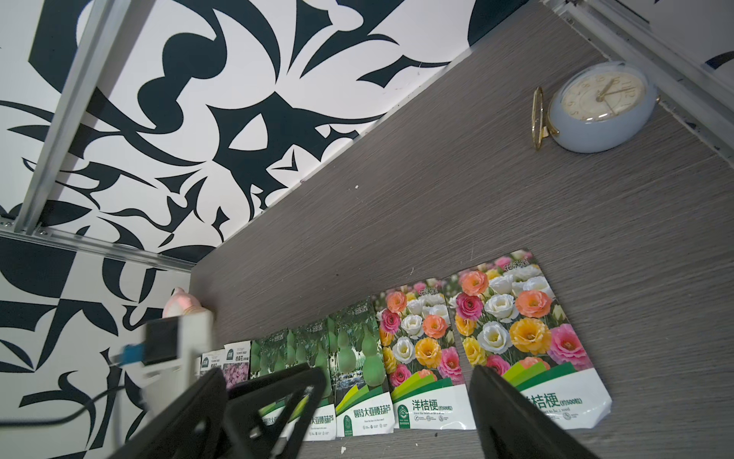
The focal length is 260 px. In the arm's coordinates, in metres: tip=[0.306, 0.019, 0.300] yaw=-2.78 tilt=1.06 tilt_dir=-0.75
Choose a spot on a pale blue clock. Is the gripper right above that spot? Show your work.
Pale blue clock: at (599, 108)
Spot straight below the gripper: (509, 367)
Error right in the image ≈ 0.146 m
Error up in the image ≈ 0.236 m
Image right, in the arm's axes = (cos(yaw), sin(yaw)) = (cos(-2.78), sin(-2.78)) = (-0.935, -0.354)
Image up, in the arm's axes = (-sin(yaw), cos(yaw)) = (0.354, -0.935)
Move = error right × image right + error up × image up = 0.146 × (-0.935, -0.354) + 0.236 × (0.354, -0.935) = (-0.053, -0.272) m
New position = tip + move = (0.306, 0.019) + (-0.053, -0.272) = (0.253, -0.253) m
Distance to move = √((-0.053)² + (-0.272)²) = 0.277 m
Lined up (within 0.02 m)? 0.277 ≥ 0.02, so no
